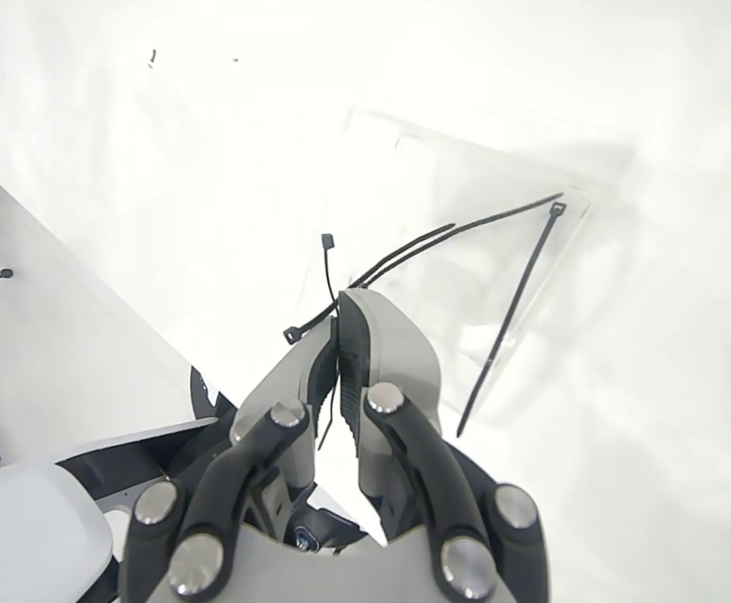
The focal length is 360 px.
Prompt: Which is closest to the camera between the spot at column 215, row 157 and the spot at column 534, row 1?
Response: the spot at column 534, row 1

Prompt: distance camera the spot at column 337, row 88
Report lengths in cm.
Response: 17.9 cm

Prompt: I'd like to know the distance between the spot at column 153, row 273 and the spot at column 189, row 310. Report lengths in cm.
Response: 5.2 cm

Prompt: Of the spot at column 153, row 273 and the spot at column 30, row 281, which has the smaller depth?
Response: the spot at column 153, row 273

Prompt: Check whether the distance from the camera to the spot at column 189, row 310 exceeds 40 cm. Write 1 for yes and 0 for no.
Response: 0

